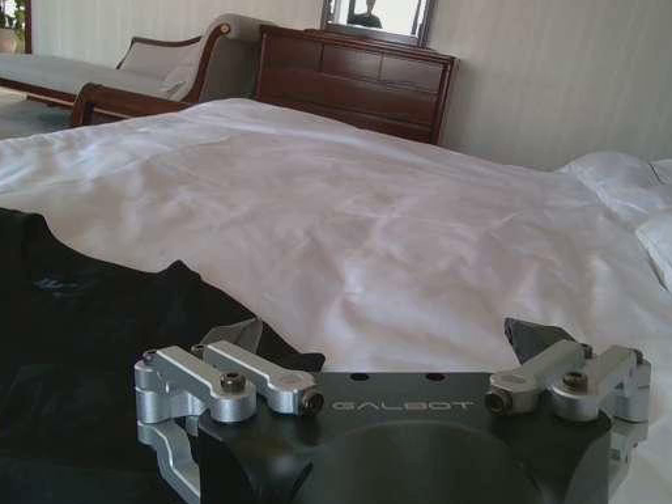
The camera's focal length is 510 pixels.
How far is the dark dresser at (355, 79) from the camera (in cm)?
300.4
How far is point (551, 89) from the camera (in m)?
3.139
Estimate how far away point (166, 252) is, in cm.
53.4
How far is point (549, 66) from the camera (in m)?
3.110
